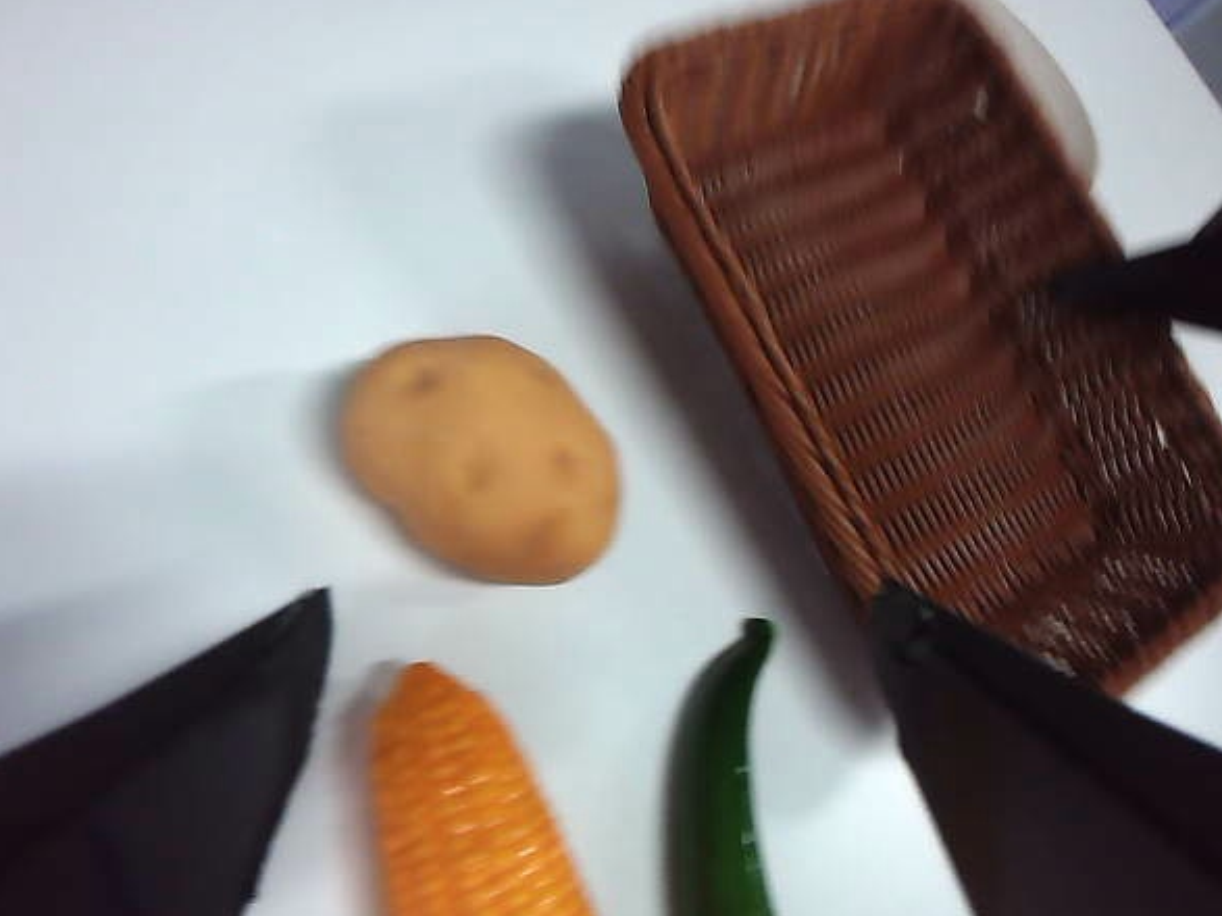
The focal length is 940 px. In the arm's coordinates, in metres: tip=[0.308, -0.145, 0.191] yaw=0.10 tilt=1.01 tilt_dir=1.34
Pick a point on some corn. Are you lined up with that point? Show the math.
Corn: at (469, 810)
Where the gripper would land if lowered vertically: (318, 826)
Offset right in the image ~ 0.024 m
Offset up in the image ~ -0.003 m
Image right, in the arm's axes = (cos(yaw), sin(yaw)) = (cos(0.10), sin(0.10)) = (0.995, 0.100)
Image up, in the arm's axes = (-sin(yaw), cos(yaw)) = (-0.100, 0.995)
Move = offset right * image right + offset up * image up = 0.024 * (0.995, 0.100) + (-0.003) * (-0.100, 0.995) = (0.024, -0.001) m
Goal = tip + move = (0.308, -0.145) + (0.024, -0.001) = (0.332, -0.146) m
Length of the move = sqrt(0.024**2 + (-0.001)**2) = 0.024 m
Lined up (within 0.02 m)? 0.024 >= 0.02, so no
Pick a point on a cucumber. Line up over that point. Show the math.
Cucumber: at (719, 802)
Where the gripper would land if lowered vertically: (318, 826)
Offset right in the image ~ 0.109 m
Offset up in the image ~ 0.009 m
Image right, in the arm's axes = (cos(yaw), sin(yaw)) = (cos(0.10), sin(0.10)) = (0.995, 0.100)
Image up, in the arm's axes = (-sin(yaw), cos(yaw)) = (-0.100, 0.995)
Move = offset right * image right + offset up * image up = 0.109 * (0.995, 0.100) + 0.009 * (-0.100, 0.995) = (0.108, 0.020) m
Goal = tip + move = (0.308, -0.145) + (0.108, 0.020) = (0.416, -0.125) m
Length of the move = sqrt(0.108**2 + 0.020**2) = 0.110 m
Lined up before moving (within 0.02 m)? 0.110 >= 0.02, so no
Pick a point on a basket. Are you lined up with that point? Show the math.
Basket: at (944, 323)
Where the gripper would land if lowered vertically: (318, 826)
Offset right in the image ~ 0.227 m
Offset up in the image ~ 0.214 m
Image right, in the arm's axes = (cos(yaw), sin(yaw)) = (cos(0.10), sin(0.10)) = (0.995, 0.100)
Image up, in the arm's axes = (-sin(yaw), cos(yaw)) = (-0.100, 0.995)
Move = offset right * image right + offset up * image up = 0.227 * (0.995, 0.100) + 0.214 * (-0.100, 0.995) = (0.204, 0.236) m
Goal = tip + move = (0.308, -0.145) + (0.204, 0.236) = (0.512, 0.091) m
Length of the move = sqrt(0.204**2 + 0.236**2) = 0.312 m
Lined up (within 0.02 m)? 0.312 >= 0.02, so no
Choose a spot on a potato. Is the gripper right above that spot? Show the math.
Potato: at (481, 459)
Where the gripper would land if lowered vertically: (318, 826)
Offset right in the image ~ 0.016 m
Offset up in the image ~ 0.087 m
Image right, in the arm's axes = (cos(yaw), sin(yaw)) = (cos(0.10), sin(0.10)) = (0.995, 0.100)
Image up, in the arm's axes = (-sin(yaw), cos(yaw)) = (-0.100, 0.995)
Move = offset right * image right + offset up * image up = 0.016 * (0.995, 0.100) + 0.087 * (-0.100, 0.995) = (0.007, 0.088) m
Goal = tip + move = (0.308, -0.145) + (0.007, 0.088) = (0.315, -0.057) m
Length of the move = sqrt(0.007**2 + 0.088**2) = 0.088 m
Lined up (within 0.02 m)? 0.088 >= 0.02, so no
